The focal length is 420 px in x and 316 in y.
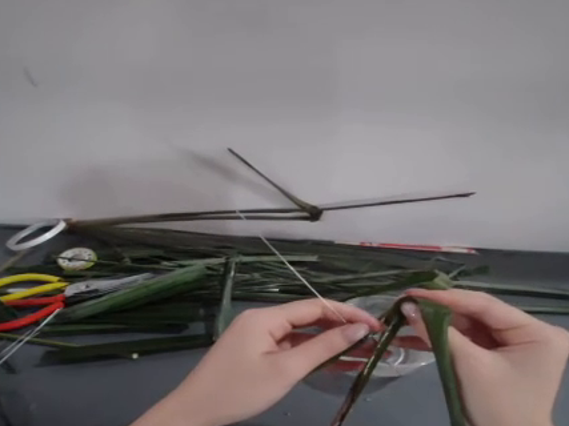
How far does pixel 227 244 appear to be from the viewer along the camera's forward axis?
56.5 centimetres

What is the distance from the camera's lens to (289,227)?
1.954ft

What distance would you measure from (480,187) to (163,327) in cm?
46.2

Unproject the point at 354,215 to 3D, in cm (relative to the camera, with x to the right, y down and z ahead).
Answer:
(9.3, 0.9, 58.7)

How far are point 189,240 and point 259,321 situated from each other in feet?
1.283

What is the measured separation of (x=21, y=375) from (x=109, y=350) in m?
0.089

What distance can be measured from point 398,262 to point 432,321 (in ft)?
1.160

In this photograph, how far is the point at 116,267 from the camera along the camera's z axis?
0.506m

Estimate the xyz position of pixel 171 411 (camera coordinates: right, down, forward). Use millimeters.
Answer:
(-58, 130, 185)

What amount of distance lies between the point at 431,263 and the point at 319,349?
0.387 m

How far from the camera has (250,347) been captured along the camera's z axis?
0.200m

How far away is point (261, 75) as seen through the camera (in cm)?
56.2

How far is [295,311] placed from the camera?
215mm

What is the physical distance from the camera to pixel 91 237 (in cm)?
62.4

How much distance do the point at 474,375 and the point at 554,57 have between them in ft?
1.874

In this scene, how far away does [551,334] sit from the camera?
196 millimetres

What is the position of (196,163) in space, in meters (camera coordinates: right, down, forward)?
(-0.109, -0.074, 0.578)

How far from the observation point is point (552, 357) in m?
0.190
